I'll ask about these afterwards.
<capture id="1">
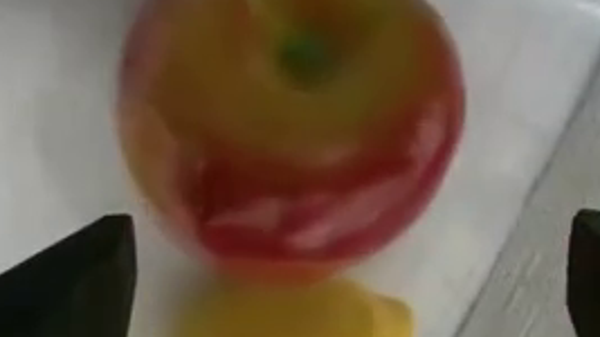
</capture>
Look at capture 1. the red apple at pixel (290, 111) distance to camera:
0.119 m
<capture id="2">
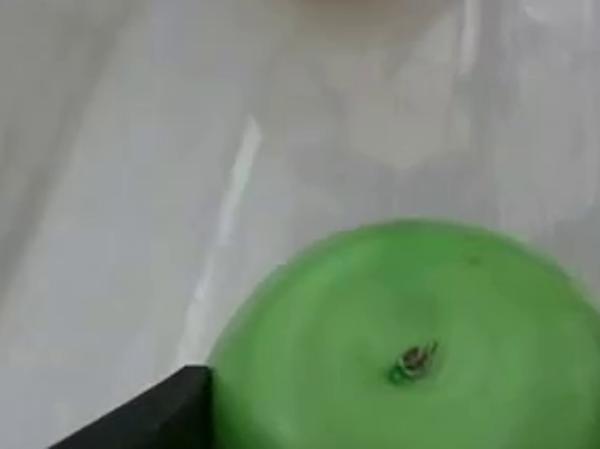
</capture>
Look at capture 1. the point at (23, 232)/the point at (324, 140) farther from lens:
the point at (23, 232)
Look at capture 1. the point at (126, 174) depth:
0.167 m
